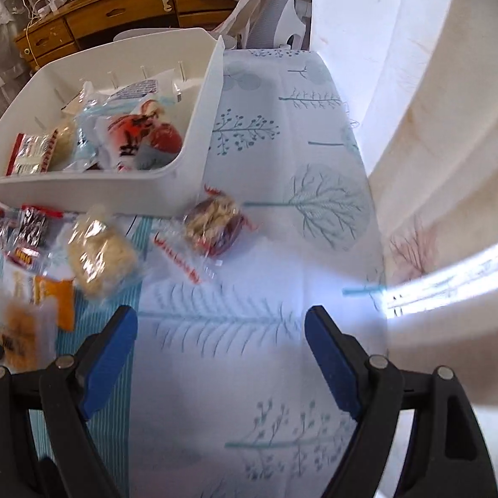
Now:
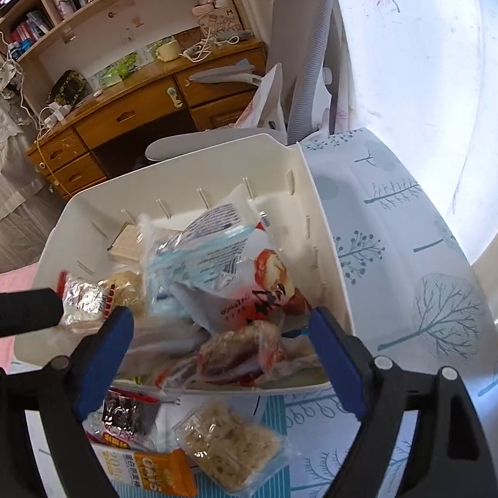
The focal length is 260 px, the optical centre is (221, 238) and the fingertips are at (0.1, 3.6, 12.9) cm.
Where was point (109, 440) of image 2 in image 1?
[19, 255]
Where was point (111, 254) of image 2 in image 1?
[63, 112]
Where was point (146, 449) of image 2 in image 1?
[44, 267]
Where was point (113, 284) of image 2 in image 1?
[56, 130]
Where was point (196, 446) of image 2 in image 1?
[75, 255]
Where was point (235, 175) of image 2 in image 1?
[173, 58]
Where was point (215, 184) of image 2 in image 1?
[155, 64]
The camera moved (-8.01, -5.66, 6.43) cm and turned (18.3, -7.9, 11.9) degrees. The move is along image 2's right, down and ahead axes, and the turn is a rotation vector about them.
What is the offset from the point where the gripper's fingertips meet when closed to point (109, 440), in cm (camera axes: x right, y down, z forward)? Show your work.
Match in image 1: (19, 255)
Lens distortion: too large to triangulate
Depth by eye: about 18.5 cm
Right of the camera: about -11.3 cm
Down from the camera: about 20.4 cm
Offset = (right, down, depth) - fingertips = (-11.3, 20.4, 18.5) - (0.1, 3.6, 12.9) = (-11.4, 16.8, 5.6) cm
Between the fingers? no
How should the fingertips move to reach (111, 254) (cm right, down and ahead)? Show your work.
Match in image 1: (63, 112)
Lens distortion: too large to triangulate
Depth by eye: about 34.0 cm
Right of the camera: about -15.3 cm
Down from the camera: about 2.2 cm
Offset = (right, down, depth) - fingertips = (-15.3, 2.2, 34.0) - (0.1, 3.6, 12.9) = (-15.4, -1.4, 21.1) cm
Between the fingers? no
